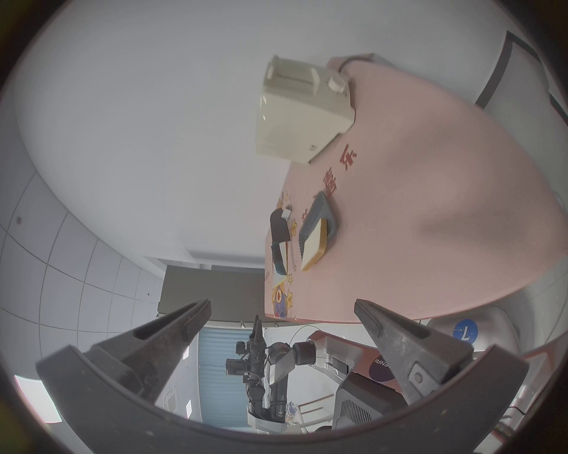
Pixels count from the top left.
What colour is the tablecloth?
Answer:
Pink
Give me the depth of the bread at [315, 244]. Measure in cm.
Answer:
29.6
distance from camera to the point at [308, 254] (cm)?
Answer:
31.8
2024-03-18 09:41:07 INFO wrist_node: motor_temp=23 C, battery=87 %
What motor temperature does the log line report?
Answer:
The log line reports a motor temperature of 23 C.
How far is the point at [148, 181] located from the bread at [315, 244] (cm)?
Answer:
92.2
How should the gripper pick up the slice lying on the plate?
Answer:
Grip it lightly by its edges so it isn't squashed.
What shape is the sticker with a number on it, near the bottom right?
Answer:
Round
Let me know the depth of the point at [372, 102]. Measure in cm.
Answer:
17.5
